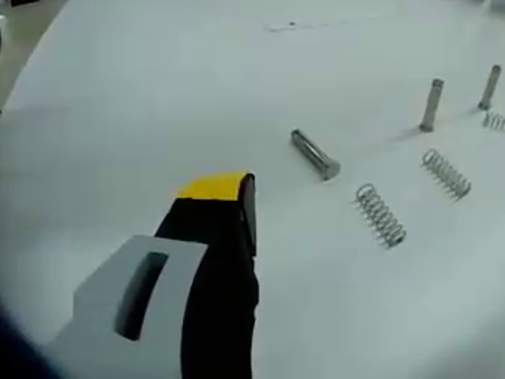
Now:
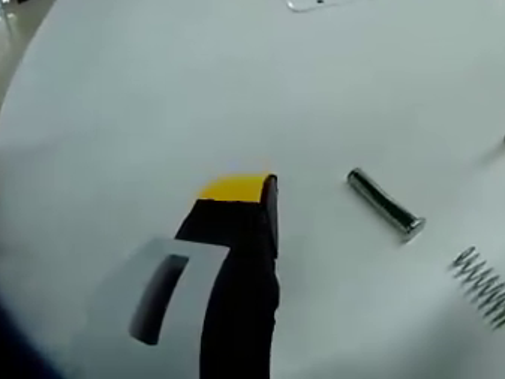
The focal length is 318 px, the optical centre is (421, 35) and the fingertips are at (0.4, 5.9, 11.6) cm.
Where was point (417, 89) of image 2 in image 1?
[359, 90]
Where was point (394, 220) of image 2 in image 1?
[319, 165]
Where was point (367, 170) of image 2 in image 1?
[308, 135]
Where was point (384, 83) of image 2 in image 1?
[334, 84]
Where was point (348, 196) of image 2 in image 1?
[289, 149]
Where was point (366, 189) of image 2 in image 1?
[303, 143]
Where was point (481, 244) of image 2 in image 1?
[378, 186]
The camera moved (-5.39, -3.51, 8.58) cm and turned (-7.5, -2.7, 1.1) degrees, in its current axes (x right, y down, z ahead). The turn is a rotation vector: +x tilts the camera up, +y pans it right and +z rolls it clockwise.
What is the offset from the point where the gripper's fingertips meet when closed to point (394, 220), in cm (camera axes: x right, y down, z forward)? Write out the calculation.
Match in image 1: (319, 165)
Lens distortion: too large to triangulate
Estimated depth ~ 16.7 cm
Right of the camera ~ -1.6 cm
Down from the camera ~ 11.1 cm
From the fingertips = (right, down, depth) - fingertips = (-1.6, 11.1, 16.7) - (0.4, 5.9, 11.6) = (-2.0, 5.2, 5.1) cm
Between the fingers? no
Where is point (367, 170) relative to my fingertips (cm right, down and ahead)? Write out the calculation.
Match in image 1: (308, 135)
Lens distortion: noticeable, but triangulation still works here
Corrected for the turn = (308, 135) rotated by (7.5, 2.7, -1.1) degrees = (329, 92)
Shift in y = 92 - 170 = -78 px
Pixels from centre = 92 - 35 = 57 px
Depth = (focal length * move down - pixels from centre * move ahead) / shift = (318 * (-3.51) - 57 * 8.58) / (-78) = (-1116.18 - 489.06) / (-78) = -1605.24 / (-78) = 20.6 cm
Right of the camera ~ -3.7 cm
Down from the camera ~ 9.4 cm
From the fingertips = (right, down, depth) - fingertips = (-3.7, 9.4, 20.6) - (0.4, 5.9, 11.6) = (-4.1, 3.5, 9.0) cm
Between the fingers? no
